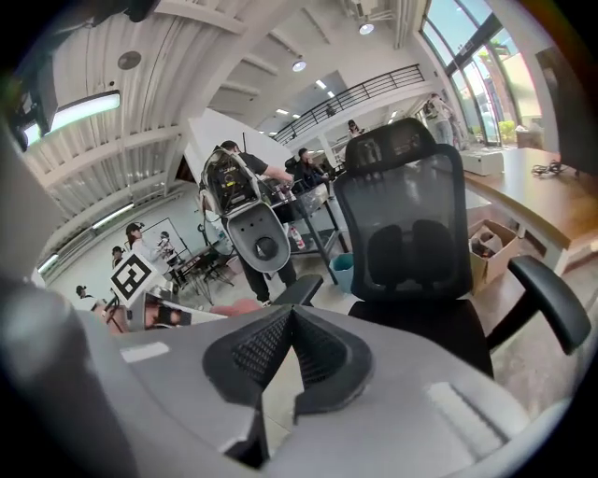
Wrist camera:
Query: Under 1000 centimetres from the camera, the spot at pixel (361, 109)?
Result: yes
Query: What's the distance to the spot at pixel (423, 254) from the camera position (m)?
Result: 0.396 metres
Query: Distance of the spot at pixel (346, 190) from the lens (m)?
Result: 0.562 metres
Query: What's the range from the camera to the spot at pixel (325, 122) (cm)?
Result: 488.6 centimetres
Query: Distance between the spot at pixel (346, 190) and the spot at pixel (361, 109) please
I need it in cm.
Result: 619.2 centimetres
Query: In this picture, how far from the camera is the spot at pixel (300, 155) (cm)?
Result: 264.5 centimetres
